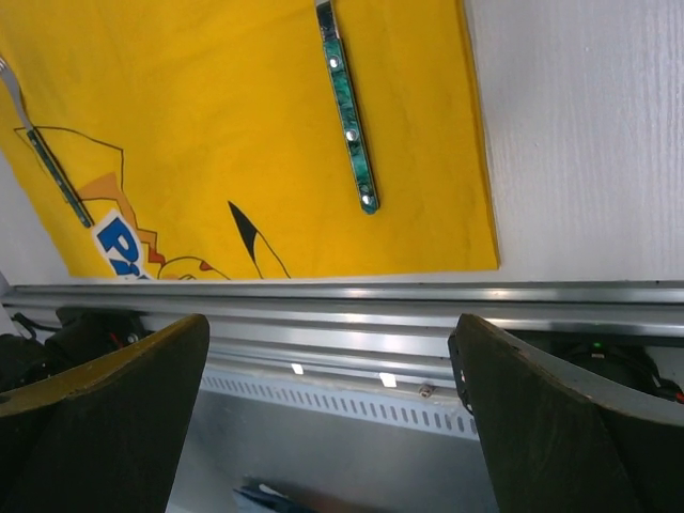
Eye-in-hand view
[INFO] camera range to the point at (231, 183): 35 cm.
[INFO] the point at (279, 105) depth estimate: 30 cm.
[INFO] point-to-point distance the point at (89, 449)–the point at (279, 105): 26 cm.
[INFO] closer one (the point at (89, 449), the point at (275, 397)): The point at (89, 449).
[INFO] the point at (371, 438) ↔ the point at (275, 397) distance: 12 cm.
